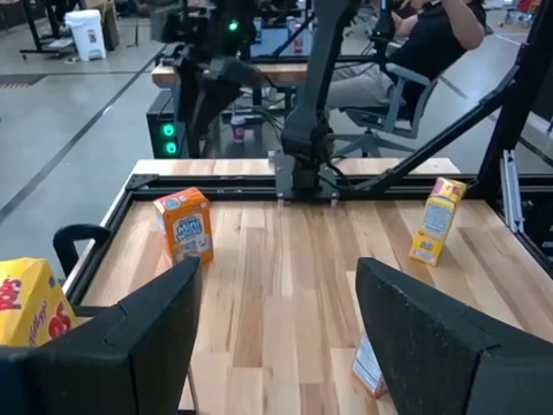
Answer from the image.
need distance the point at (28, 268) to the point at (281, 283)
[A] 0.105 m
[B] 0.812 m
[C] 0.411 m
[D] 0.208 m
C
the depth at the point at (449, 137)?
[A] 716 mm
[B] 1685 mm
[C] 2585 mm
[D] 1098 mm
A
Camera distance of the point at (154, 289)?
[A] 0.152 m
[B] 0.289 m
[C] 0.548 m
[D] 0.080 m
D
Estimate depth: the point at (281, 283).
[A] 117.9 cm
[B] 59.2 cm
B
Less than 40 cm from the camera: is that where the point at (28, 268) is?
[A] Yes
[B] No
A
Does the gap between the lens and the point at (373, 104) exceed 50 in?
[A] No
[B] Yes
B
